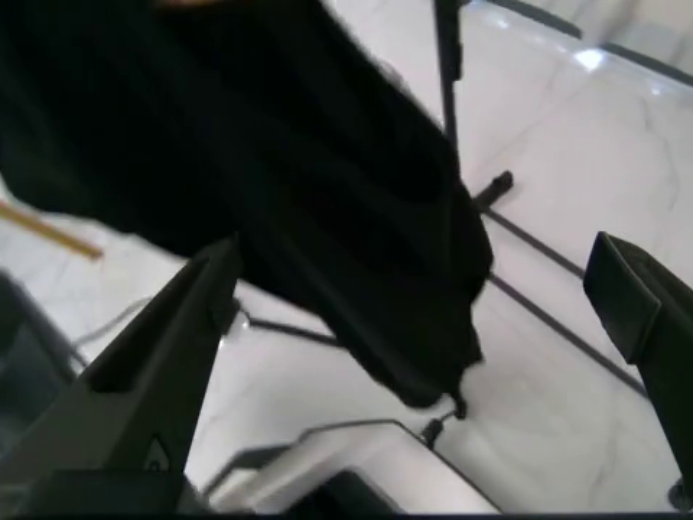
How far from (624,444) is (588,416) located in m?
0.08

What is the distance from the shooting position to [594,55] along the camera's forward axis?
142.6cm

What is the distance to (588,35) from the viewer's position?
1.41 metres

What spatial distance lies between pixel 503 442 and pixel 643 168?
808mm

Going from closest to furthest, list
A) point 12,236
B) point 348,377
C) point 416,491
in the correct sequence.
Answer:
1. point 416,491
2. point 348,377
3. point 12,236

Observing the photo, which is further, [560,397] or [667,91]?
[667,91]

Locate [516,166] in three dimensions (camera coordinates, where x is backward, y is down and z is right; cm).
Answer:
(-128.7, -26.2, 47.7)

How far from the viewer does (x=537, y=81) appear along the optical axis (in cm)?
143.8

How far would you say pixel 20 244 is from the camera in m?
1.60

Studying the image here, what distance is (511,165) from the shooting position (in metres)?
1.29

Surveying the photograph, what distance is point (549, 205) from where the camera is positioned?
1.19m

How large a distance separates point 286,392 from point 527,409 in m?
0.54

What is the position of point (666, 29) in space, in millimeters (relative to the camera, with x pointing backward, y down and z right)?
(-1263, -657, 910)

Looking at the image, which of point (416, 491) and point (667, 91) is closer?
point (416, 491)

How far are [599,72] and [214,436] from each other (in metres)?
1.50

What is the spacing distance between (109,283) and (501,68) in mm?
1393

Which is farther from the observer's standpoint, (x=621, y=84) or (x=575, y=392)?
(x=621, y=84)

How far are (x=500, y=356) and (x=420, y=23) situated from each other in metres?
1.29

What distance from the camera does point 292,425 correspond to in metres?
1.07

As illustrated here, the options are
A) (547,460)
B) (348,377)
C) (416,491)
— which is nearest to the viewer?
(416,491)

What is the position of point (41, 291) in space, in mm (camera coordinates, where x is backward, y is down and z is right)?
(-1479, 94, -921)

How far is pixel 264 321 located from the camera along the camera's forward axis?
121.9cm

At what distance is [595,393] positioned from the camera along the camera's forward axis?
933 millimetres
